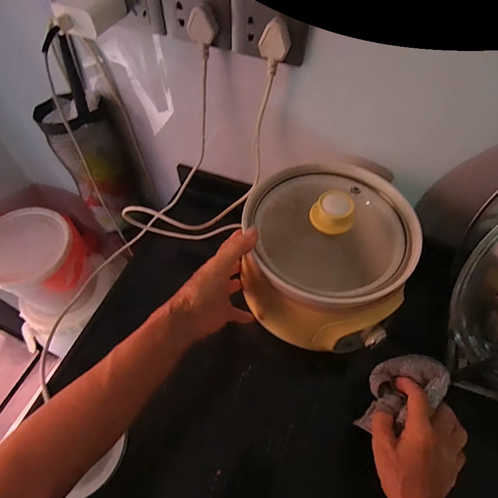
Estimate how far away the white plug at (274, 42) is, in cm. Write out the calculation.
Opposite edges: (278, 16), (273, 76)
Physical size: about 6.5 cm
Size in pixels = sqrt((278 - 273)^2 + (76 - 16)^2) = 60 px
Focal length: about 330 px
Depth = focal length * physical size / size in pixels = 330 * 6.5 / 60 = 35.8 cm
